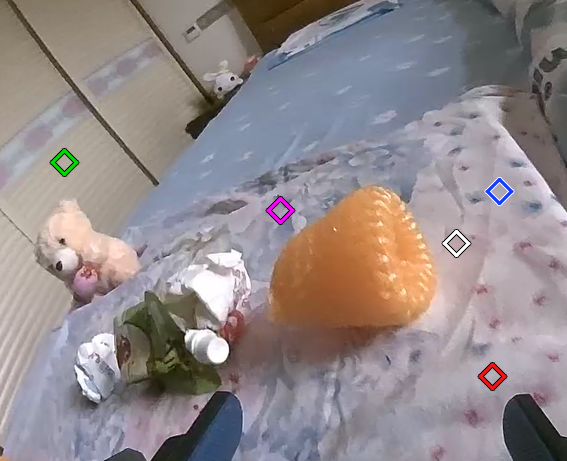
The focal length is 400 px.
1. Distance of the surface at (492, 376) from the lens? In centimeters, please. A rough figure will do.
13 centimeters
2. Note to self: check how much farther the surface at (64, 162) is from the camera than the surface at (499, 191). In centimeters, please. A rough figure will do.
147 centimeters
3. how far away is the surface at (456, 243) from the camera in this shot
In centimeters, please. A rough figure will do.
20 centimeters
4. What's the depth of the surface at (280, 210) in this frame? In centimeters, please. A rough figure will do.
36 centimeters
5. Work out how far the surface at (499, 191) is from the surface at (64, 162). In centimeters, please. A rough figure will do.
192 centimeters
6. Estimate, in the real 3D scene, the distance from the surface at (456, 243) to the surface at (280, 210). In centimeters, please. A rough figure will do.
19 centimeters
